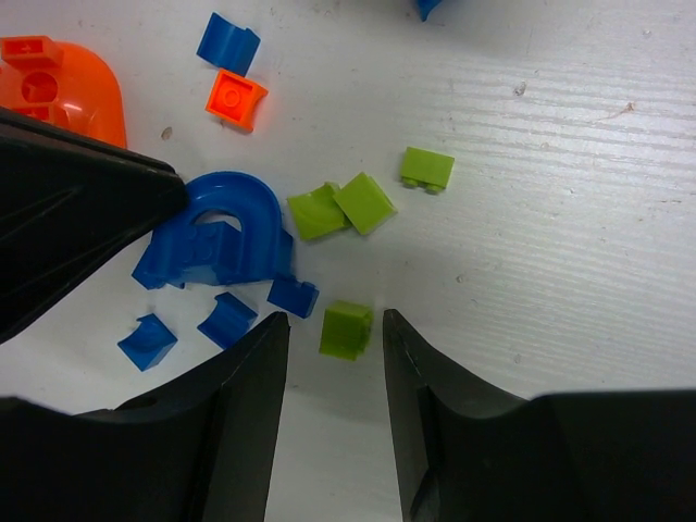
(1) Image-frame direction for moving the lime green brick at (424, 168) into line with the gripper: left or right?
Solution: left
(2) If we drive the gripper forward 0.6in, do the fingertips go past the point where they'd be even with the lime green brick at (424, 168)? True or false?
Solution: false
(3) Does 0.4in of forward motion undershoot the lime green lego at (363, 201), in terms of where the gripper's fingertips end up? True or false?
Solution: true
